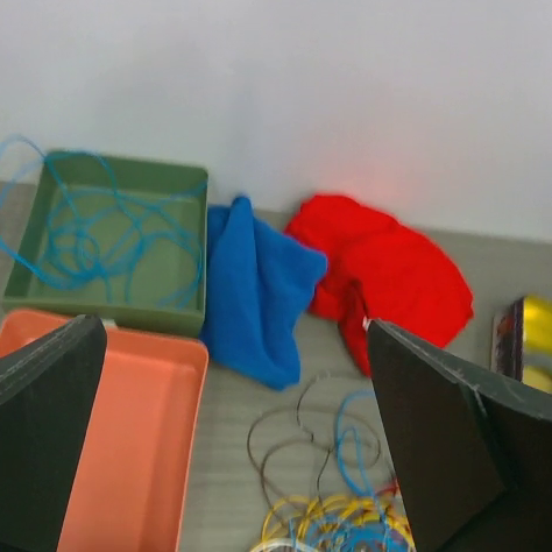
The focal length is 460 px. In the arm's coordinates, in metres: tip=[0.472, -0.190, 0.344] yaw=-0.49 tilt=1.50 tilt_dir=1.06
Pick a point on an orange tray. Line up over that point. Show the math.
Orange tray: at (151, 459)
Spot straight below the gripper: (168, 498)
Gap right in the image ≈ -0.018 m
Gap up in the image ≈ 0.031 m
Image right, in the arm's axes = (cos(yaw), sin(yaw)) = (cos(-0.49), sin(-0.49)) = (0.882, -0.471)
Image up, in the arm's axes = (-sin(yaw), cos(yaw)) = (0.471, 0.882)
Move = gap right × image right + gap up × image up = -0.018 × (0.882, -0.471) + 0.031 × (0.471, 0.882) = (-0.001, 0.036) m
New position = tip + move = (0.472, -0.190) + (-0.001, 0.036) = (0.471, -0.154) m
Distance to move = √((-0.001)² + 0.036²) = 0.036 m
Lined up before moving (within 0.02 m)? 0.036 ≥ 0.02, so no
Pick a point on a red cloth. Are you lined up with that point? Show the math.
Red cloth: at (384, 273)
Spot straight below the gripper: (168, 498)
Gap right in the image ≈ 0.212 m
Gap up in the image ≈ 0.219 m
Image right, in the arm's axes = (cos(yaw), sin(yaw)) = (cos(-0.49), sin(-0.49)) = (0.882, -0.471)
Image up, in the arm's axes = (-sin(yaw), cos(yaw)) = (0.471, 0.882)
Move = gap right × image right + gap up × image up = 0.212 × (0.882, -0.471) + 0.219 × (0.471, 0.882) = (0.290, 0.093) m
New position = tip + move = (0.472, -0.190) + (0.290, 0.093) = (0.762, -0.097) m
Distance to move = √(0.290² + 0.093²) = 0.305 m
Lined up (within 0.02 m)? 0.305 ≥ 0.02, so no
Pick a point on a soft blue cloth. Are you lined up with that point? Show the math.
Soft blue cloth: at (256, 284)
Spot straight below the gripper: (168, 498)
Gap right in the image ≈ 0.068 m
Gap up in the image ≈ 0.191 m
Image right, in the arm's axes = (cos(yaw), sin(yaw)) = (cos(-0.49), sin(-0.49)) = (0.882, -0.471)
Image up, in the arm's axes = (-sin(yaw), cos(yaw)) = (0.471, 0.882)
Move = gap right × image right + gap up × image up = 0.068 × (0.882, -0.471) + 0.191 × (0.471, 0.882) = (0.150, 0.136) m
New position = tip + move = (0.472, -0.190) + (0.150, 0.136) = (0.622, -0.054) m
Distance to move = √(0.150² + 0.136²) = 0.202 m
Lined up (within 0.02 m)? 0.202 ≥ 0.02, so no
